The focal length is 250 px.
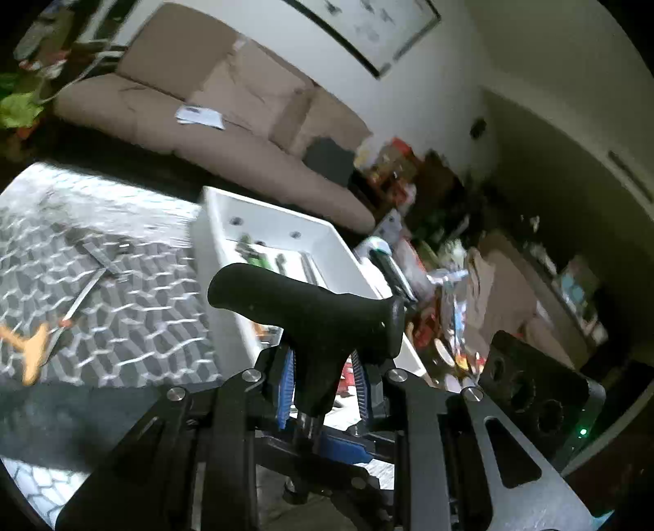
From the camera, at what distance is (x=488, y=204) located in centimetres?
294.8

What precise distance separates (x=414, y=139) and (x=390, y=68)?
820 mm

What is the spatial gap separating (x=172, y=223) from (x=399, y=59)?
7.053 feet

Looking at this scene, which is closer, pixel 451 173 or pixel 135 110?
pixel 135 110

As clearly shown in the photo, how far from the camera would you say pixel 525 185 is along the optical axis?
2.637 metres

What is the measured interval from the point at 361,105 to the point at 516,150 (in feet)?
8.075

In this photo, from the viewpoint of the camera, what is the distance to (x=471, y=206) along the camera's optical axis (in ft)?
8.985

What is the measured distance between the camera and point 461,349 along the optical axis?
0.591 m

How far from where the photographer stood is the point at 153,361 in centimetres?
22.6

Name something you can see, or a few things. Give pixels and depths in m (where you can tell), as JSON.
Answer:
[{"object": "black T-handled corkscrew", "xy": [303, 311], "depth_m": 0.102}, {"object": "patterned grey cloth", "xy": [135, 323], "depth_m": 0.239}, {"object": "brown sofa", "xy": [213, 119], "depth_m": 0.923}, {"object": "wooden corkscrew", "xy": [31, 349]}]

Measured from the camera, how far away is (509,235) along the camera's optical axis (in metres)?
1.741

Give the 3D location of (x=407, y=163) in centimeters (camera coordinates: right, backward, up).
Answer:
(75.5, -210.2, 91.5)

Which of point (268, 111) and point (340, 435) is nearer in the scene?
point (340, 435)

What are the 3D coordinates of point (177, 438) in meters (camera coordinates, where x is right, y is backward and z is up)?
(-0.040, -0.047, -0.047)

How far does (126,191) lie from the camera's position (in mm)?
358

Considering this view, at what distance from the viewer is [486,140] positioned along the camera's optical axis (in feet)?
8.529

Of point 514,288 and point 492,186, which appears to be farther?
point 492,186

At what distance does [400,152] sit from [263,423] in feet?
7.670
